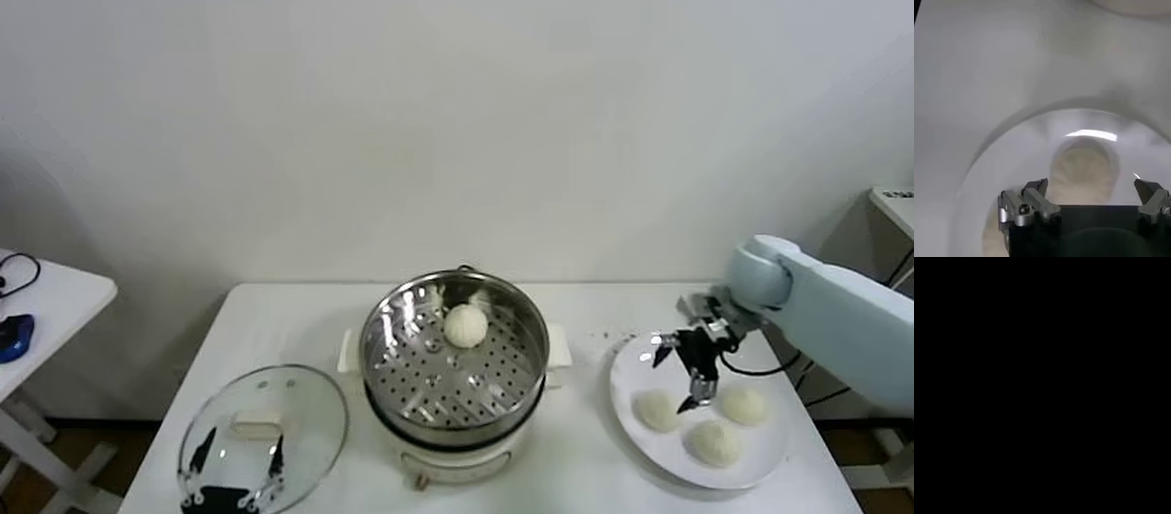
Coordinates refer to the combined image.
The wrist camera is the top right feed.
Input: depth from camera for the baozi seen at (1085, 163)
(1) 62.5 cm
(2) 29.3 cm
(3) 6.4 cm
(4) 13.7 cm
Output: 2
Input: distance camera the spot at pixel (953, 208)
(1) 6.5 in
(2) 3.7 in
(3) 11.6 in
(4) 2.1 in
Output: 3
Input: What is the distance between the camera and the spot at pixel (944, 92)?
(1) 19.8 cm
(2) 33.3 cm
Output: 2
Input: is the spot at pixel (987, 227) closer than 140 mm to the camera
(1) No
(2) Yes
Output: 1
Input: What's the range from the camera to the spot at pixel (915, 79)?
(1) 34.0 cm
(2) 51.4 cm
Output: 1
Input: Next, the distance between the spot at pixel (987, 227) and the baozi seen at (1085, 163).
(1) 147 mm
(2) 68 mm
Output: 1
